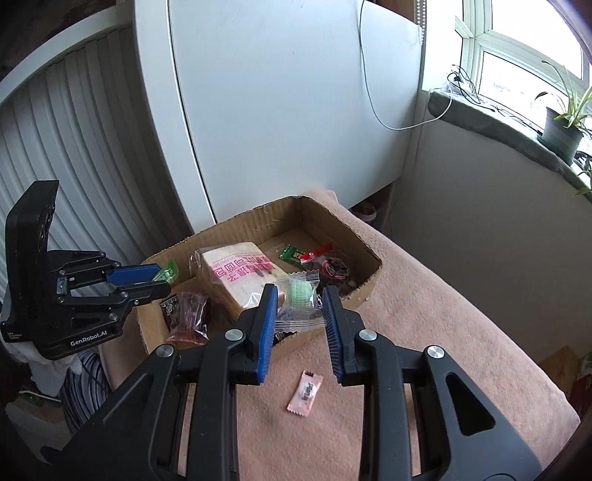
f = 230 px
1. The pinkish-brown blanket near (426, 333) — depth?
approximately 22.7 centimetres
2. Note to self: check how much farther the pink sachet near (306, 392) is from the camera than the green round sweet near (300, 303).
approximately 6.9 centimetres
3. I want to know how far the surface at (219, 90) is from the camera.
approximately 23.3 centimetres
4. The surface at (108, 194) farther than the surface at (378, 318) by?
approximately 5.2 centimetres
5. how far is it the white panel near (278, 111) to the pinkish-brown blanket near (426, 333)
approximately 36.6 centimetres
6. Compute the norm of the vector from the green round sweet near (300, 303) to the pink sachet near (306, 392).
approximately 14.1 centimetres
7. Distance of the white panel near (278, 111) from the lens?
approximately 30.7 centimetres
